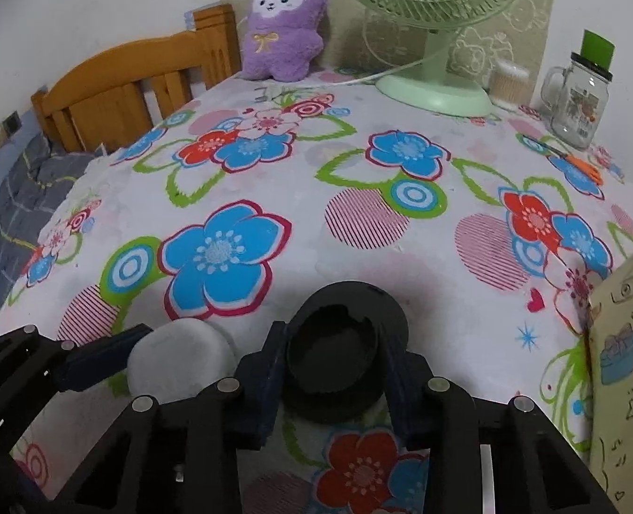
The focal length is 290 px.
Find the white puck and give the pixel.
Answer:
[179, 353]

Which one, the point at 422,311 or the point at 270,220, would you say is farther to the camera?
the point at 270,220

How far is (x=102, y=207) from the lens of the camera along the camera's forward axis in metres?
0.211

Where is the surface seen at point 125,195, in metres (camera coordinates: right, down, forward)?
(-0.176, -0.055, 0.218)

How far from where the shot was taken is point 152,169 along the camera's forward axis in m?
0.242

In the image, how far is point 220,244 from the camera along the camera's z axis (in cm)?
17.4

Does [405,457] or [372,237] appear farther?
[372,237]

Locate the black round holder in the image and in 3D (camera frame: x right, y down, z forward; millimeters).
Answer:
(344, 349), at (11, 38, 115)

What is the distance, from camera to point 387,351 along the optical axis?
0.097 metres

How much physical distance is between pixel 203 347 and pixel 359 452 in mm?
78

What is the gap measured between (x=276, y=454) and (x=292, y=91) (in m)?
0.392

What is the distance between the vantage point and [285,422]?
10.8 centimetres

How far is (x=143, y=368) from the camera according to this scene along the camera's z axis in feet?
0.339

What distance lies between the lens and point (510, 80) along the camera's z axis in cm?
29.8

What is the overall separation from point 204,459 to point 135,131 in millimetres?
837

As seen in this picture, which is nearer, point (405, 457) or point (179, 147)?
point (405, 457)

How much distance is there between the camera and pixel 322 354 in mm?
114

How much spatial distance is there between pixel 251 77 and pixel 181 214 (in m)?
0.328

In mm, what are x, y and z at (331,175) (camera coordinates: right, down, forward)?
(11, -62, 213)
